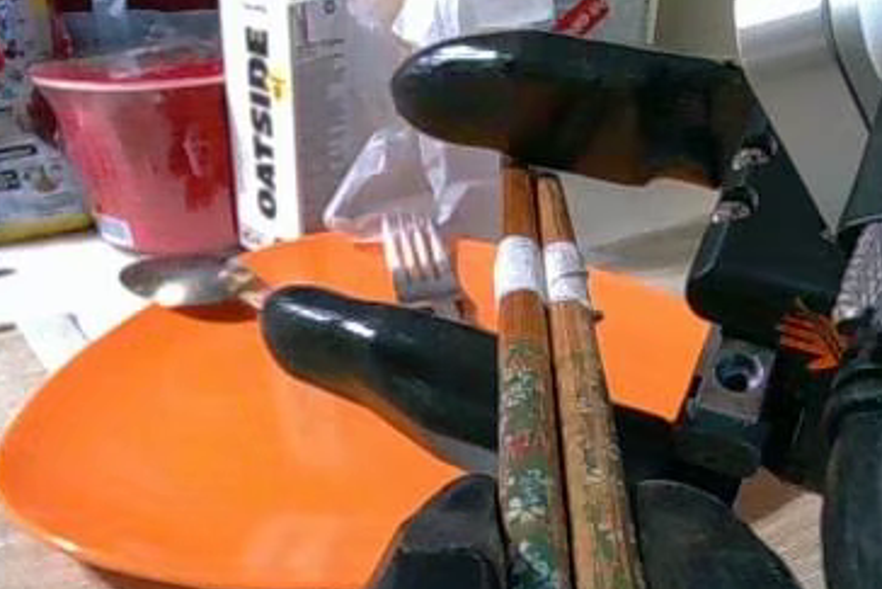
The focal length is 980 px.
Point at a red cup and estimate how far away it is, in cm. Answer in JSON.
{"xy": [144, 112], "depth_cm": 43.4}
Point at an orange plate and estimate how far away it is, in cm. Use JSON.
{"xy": [170, 461], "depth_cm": 29.5}
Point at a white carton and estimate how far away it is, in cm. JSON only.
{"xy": [284, 25], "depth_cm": 39.1}
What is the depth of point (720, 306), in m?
0.132
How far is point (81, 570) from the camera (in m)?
0.263
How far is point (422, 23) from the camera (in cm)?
38.1
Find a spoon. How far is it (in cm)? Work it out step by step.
Position in the image: (209, 279)
Endpoints: (119, 278), (262, 282)
Size in the image = sqrt((262 - 119)**2 + (282 - 278)**2) = 143 px
True size ~ 6.0 cm
Distance = focal length * true size / size in the image = 980 * 6.0 / 143 = 41.1 cm
